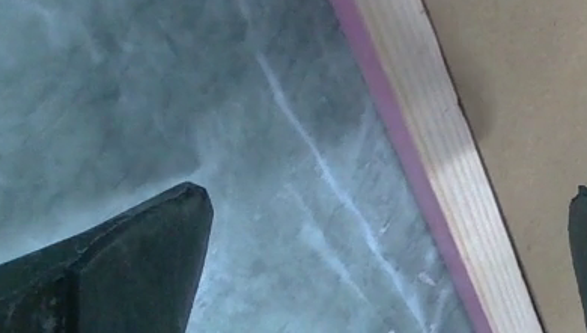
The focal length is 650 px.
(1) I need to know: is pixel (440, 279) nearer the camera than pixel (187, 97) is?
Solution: nope
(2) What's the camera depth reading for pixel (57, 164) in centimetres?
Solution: ~15.9 cm
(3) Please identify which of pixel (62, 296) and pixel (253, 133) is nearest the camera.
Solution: pixel (62, 296)
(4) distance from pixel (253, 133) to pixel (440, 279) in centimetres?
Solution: ~8.0 cm
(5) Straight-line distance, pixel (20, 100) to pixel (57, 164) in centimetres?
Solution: ~1.7 cm
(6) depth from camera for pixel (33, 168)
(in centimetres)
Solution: ~15.8 cm
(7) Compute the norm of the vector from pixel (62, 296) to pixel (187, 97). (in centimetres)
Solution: ~7.4 cm
